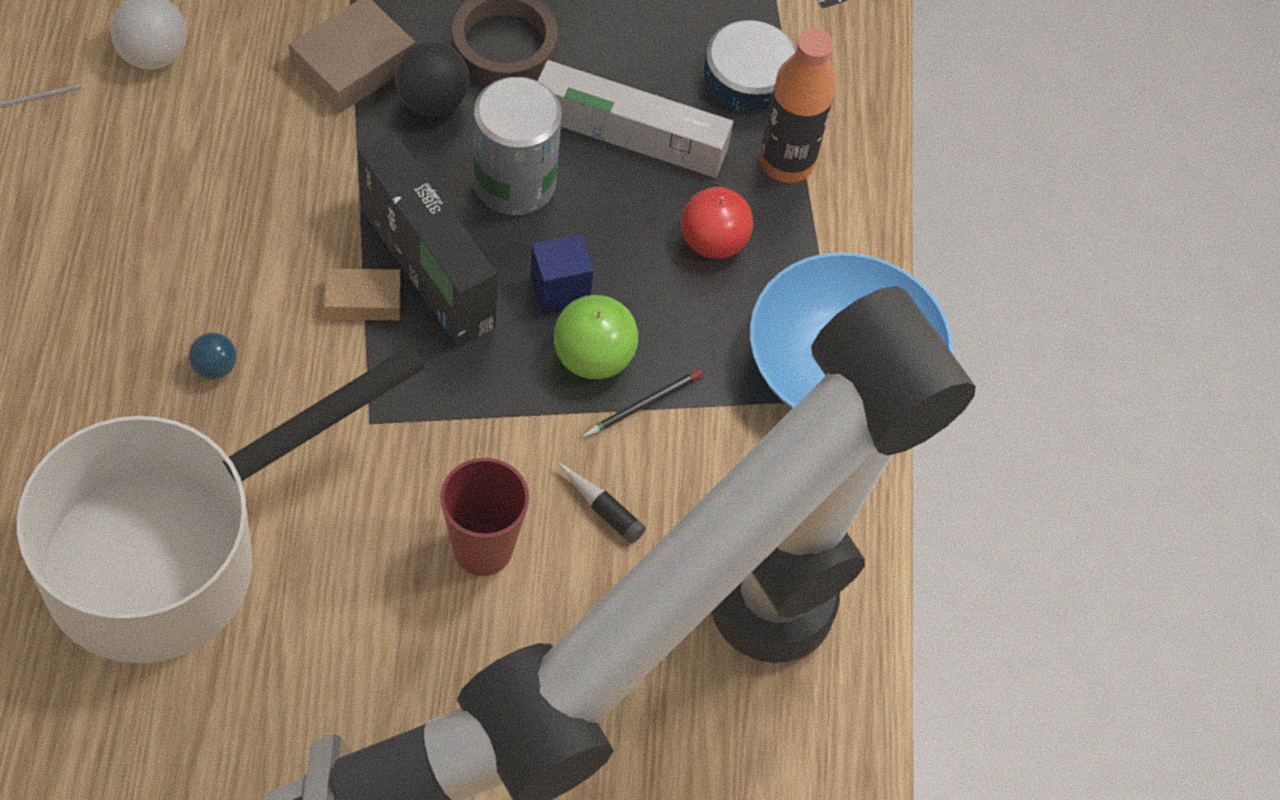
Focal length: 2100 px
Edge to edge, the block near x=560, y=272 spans 0.05 m.
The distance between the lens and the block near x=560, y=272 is 1.77 m.
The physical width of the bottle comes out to 0.05 m.
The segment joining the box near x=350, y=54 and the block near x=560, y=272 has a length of 0.31 m.
